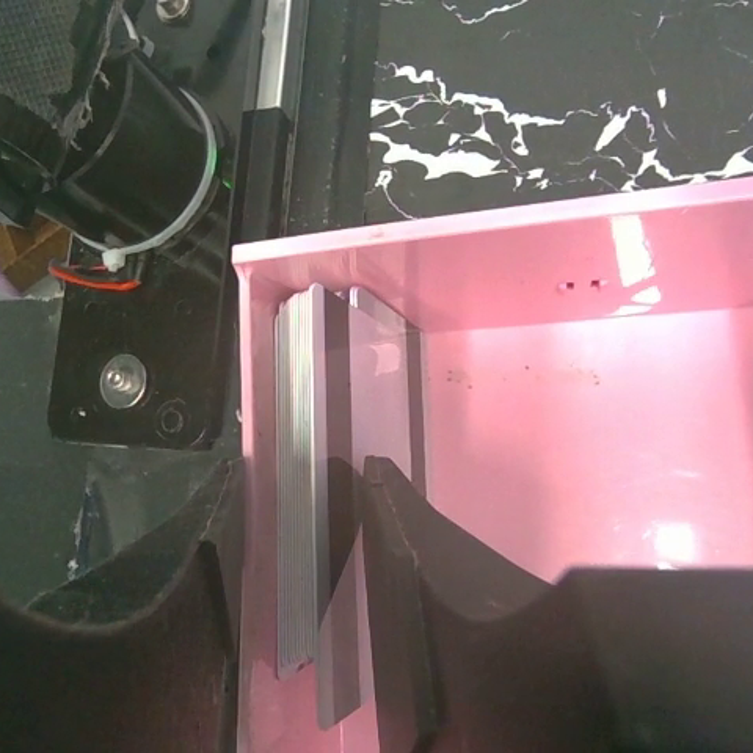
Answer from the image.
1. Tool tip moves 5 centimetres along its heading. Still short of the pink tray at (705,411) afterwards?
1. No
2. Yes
1
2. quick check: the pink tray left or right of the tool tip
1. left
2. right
2
